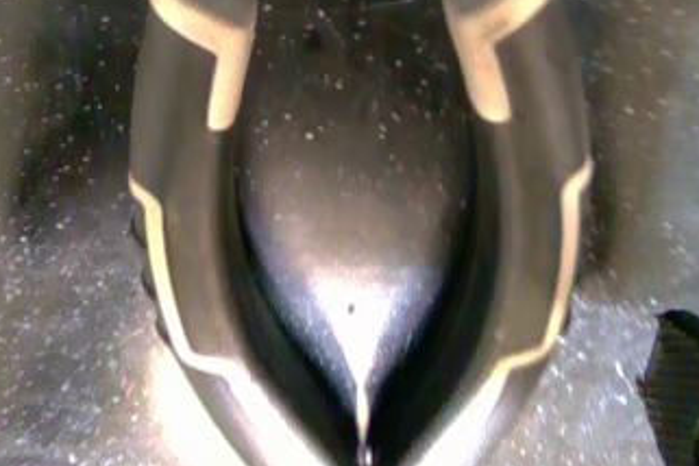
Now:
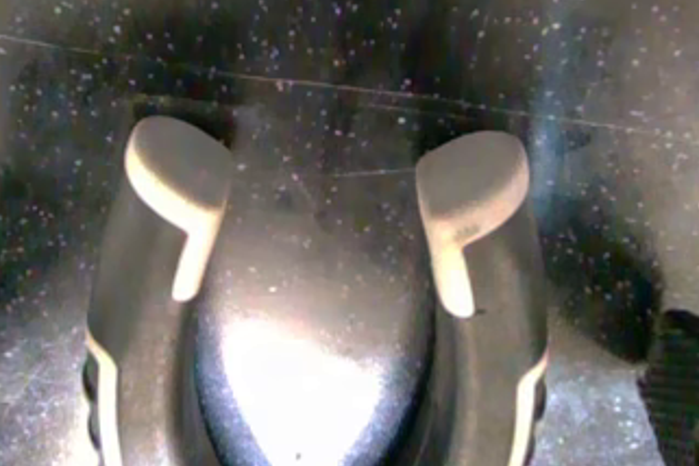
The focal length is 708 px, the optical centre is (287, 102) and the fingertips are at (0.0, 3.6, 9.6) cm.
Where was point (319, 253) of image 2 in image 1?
[352, 94]
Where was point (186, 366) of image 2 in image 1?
[229, 206]
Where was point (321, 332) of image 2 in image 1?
[361, 177]
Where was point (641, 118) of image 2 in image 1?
out of view
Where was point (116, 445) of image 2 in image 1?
[170, 290]
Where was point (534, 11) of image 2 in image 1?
out of view
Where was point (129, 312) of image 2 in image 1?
[167, 148]
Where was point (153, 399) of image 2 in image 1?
[200, 238]
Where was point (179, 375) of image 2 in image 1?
[223, 215]
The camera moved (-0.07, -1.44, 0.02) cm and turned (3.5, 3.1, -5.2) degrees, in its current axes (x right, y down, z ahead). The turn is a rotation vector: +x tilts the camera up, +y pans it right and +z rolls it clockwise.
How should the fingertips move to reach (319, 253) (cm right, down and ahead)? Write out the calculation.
Match in image 1: (352, 94)
Lens distortion: small
With the camera's turn undone = (352, 94) rotated by (-3.5, -3.1, 5.2) degrees = (312, 141)
Shift in y = 141 − 253 = -112 px
Pixels from centre = 141 − 102 = 39 px
Depth = (focal length × move down − pixels from centre × move ahead) ÷ shift = (708 × (-1.44) − 39 × 0.02) ÷ (-112) = (-1019.52 − 0.78) ÷ (-112) = -1020.3 ÷ (-112) = 9.1 cm
Right of the camera = (x − centre x) × depth ÷ focal length = (319 − 287) × 9.1 ÷ 708 = 0.4 cm
Down from the camera = (y − centre y) × depth ÷ focal length = (253 − 102) × 9.1 ÷ 708 = 1.9 cm
Offset = (right, down, depth) − fingertips = (0.4, 1.9, 9.1) − (0.0, 3.6, 9.6) = (0.4, -1.7, -0.5) cm
Is that point where the fingertips would close? maybe
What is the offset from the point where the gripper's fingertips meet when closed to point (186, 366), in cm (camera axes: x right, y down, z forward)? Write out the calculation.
Match in image 1: (229, 206)
Lens distortion: small
With the camera's turn undone = (229, 206) rotated by (-3.5, -3.1, 5.2) degrees = (178, 244)
Shift in y = 244 − 366 = -122 px
Pixels from centre = 244 − 102 = 142 px
Depth = (focal length × move down − pixels from centre × move ahead) ÷ shift = (708 × (-1.44) − 142 × 0.02) ÷ (-122) = (-1019.52 − 2.84) ÷ (-122) = -1022.36 ÷ (-122) = 8.4 cm
Right of the camera = (x − centre x) × depth ÷ focal length = (186 − 287) × 8.4 ÷ 708 = -1.2 cm
Down from the camera = (y − centre y) × depth ÷ focal length = (366 − 102) × 8.4 ÷ 708 = 3.1 cm
Offset = (right, down, depth) − fingertips = (-1.2, 3.1, 8.4) − (0.0, 3.6, 9.6) = (-1.2, -0.5, -1.2) cm
Is that point where the fingertips would close? yes
